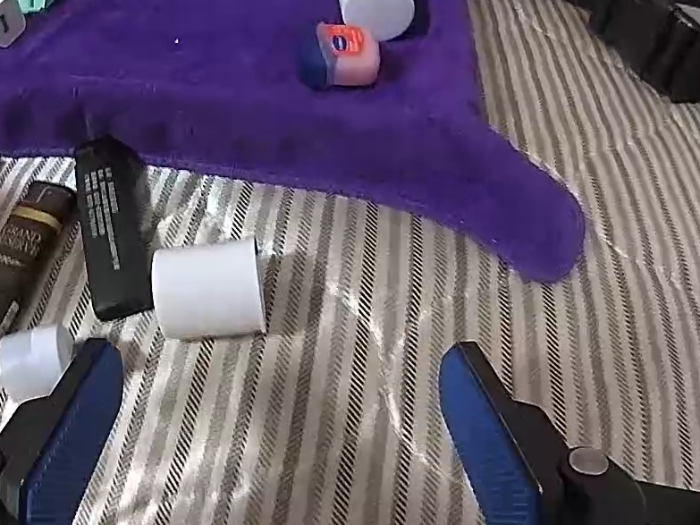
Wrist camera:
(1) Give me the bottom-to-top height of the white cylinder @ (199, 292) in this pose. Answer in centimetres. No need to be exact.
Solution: It's 3 centimeters tall.
